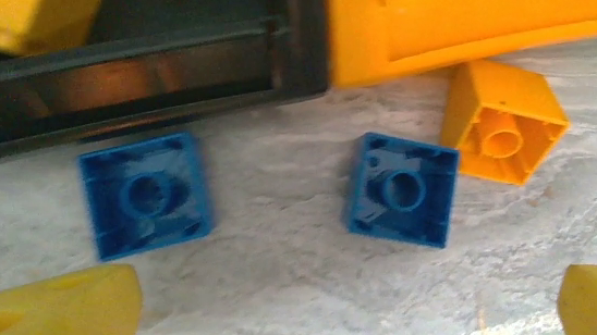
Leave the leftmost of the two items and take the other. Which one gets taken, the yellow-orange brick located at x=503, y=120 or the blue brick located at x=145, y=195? The yellow-orange brick
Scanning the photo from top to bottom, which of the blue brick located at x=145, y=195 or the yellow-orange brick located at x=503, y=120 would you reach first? The yellow-orange brick
